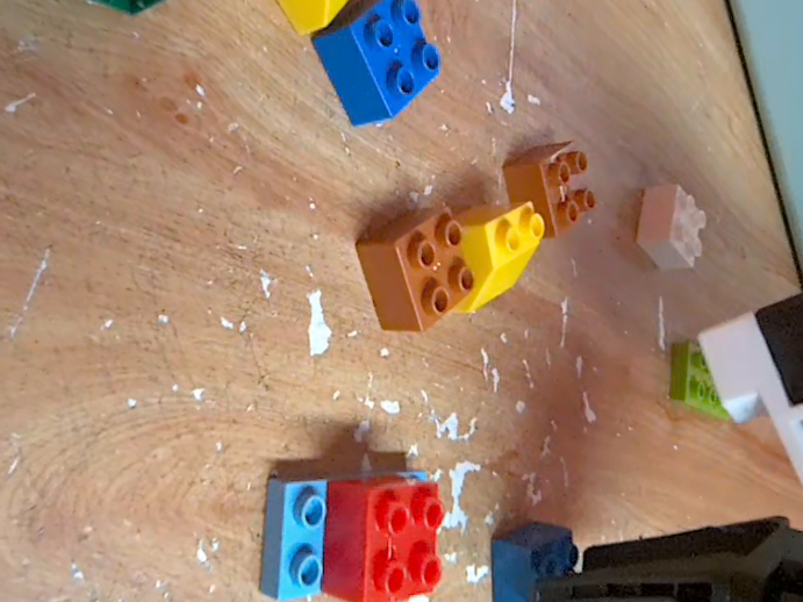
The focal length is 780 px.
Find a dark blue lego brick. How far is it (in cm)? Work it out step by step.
Pixel: (382, 61)
Endpoints: (332, 83), (424, 38)
Apparent size = √((424 - 332)² + (83 - 38)²) = 102 px
Real size ≈ 3.5 cm
Depth = focal length · real size / apparent size = 780 · 3.5 / 102 = 26.8 cm
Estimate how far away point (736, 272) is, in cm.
51.7
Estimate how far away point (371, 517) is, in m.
0.232
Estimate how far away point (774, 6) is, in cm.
49.5
